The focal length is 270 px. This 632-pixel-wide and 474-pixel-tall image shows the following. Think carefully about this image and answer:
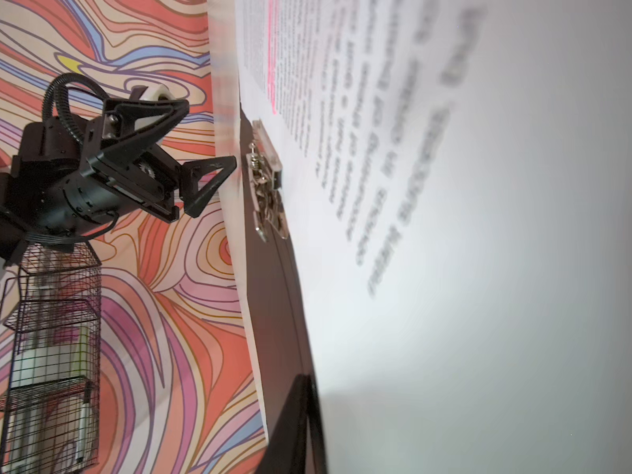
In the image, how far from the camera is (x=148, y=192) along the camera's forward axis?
0.273 metres

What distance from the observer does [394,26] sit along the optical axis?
1.97 inches

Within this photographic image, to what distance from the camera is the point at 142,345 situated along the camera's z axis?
0.578 m

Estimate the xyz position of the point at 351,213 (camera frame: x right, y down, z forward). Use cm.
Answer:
(1.0, -0.6, 7.2)

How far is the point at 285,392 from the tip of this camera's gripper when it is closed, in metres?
0.080

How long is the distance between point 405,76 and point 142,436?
0.687m

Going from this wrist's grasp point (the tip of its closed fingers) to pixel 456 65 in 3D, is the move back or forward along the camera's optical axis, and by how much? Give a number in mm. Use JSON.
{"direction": "back", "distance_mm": 51}

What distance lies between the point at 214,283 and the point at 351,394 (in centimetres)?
66.0

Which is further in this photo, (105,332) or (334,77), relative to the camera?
(105,332)

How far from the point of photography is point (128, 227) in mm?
698

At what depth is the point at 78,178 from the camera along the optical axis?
0.876 feet

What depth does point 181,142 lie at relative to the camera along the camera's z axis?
0.662 meters

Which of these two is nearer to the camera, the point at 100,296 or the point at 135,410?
the point at 135,410

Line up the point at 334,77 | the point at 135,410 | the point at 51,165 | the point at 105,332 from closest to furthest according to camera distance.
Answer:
the point at 334,77 < the point at 51,165 < the point at 135,410 < the point at 105,332

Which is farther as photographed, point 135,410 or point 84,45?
point 135,410

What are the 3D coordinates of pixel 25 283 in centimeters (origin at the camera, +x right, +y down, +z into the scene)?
(-59.2, 8.9, 55.1)

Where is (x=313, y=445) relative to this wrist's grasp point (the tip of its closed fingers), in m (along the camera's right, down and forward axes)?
(-0.001, 0.026, 0.010)

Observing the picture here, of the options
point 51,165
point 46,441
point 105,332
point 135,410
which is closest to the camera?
point 51,165

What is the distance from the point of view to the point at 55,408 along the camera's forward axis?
444 millimetres

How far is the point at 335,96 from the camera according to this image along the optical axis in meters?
0.070

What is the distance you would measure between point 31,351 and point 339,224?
1.820ft

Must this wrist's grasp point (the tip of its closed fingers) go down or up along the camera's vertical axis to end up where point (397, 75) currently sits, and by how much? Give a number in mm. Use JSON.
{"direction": "up", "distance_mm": 80}

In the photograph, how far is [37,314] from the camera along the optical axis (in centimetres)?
53.0

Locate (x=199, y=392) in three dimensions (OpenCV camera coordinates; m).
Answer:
(-0.242, 0.305, 0.561)

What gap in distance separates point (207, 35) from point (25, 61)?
0.300 metres

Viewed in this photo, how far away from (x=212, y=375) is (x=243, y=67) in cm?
57.2

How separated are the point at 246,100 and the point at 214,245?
0.568 meters
